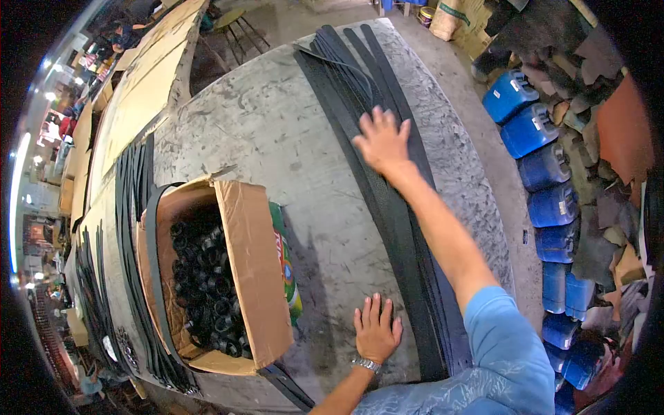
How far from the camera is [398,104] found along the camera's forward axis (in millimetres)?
473

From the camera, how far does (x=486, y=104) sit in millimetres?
1052

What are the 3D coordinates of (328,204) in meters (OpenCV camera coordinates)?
(-0.018, -0.029, 0.488)

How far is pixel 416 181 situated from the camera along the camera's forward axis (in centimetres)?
38.6

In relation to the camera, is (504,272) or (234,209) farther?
(504,272)

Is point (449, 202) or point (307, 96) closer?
point (449, 202)

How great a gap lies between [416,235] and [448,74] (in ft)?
4.469

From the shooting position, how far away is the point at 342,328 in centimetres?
46.6

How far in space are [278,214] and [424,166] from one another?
37.3 cm

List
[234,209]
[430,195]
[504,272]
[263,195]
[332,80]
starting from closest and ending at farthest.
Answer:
[234,209], [263,195], [430,195], [504,272], [332,80]

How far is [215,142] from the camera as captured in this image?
559 millimetres

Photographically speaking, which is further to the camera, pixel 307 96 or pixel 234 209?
pixel 307 96

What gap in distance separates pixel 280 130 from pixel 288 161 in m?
0.099

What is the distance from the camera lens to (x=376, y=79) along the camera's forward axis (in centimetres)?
48.9

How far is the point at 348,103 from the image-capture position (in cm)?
48.8

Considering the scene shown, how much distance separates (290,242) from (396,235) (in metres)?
0.247

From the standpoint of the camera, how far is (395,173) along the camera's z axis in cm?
40.0

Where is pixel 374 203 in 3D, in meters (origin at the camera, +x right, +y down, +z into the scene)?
(0.087, -0.031, 0.470)

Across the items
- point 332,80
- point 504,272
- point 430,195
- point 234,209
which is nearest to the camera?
point 234,209

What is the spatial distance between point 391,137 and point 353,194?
0.510 feet

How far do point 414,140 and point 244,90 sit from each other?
55.2 centimetres

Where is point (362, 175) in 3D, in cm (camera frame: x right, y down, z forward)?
(6.0, -9.6, 47.5)

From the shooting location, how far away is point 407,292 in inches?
17.43
